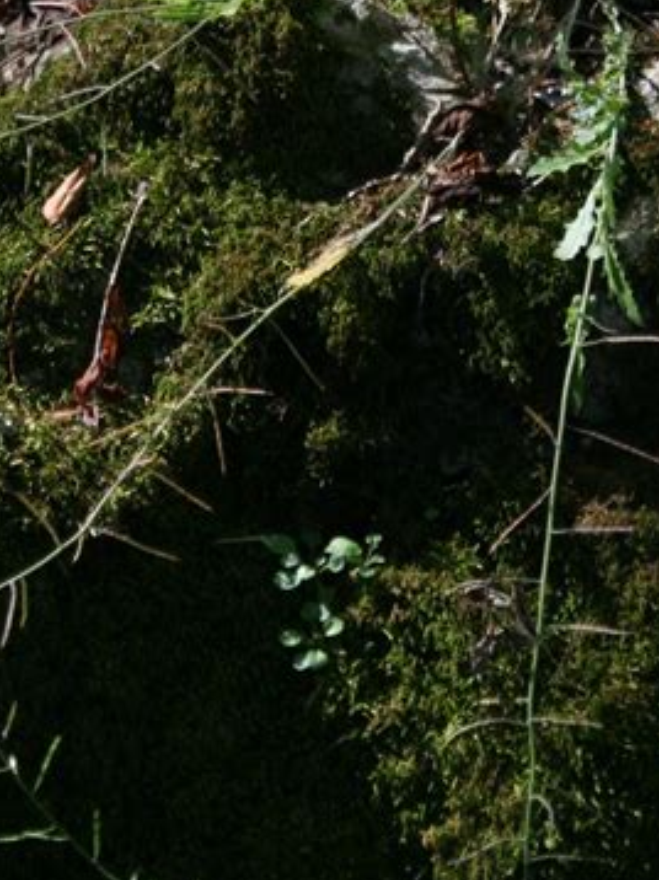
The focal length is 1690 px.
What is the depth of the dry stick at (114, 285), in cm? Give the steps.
Opposite edges: (139, 185), (104, 389)
Physical size ≈ 30.3 cm
Size in pixels = √((139 - 104)² + (389 - 185)²) = 207 px
Depth = focal length · physical size / size in pixels = 1690 · 30.3 / 207 = 247.4 cm
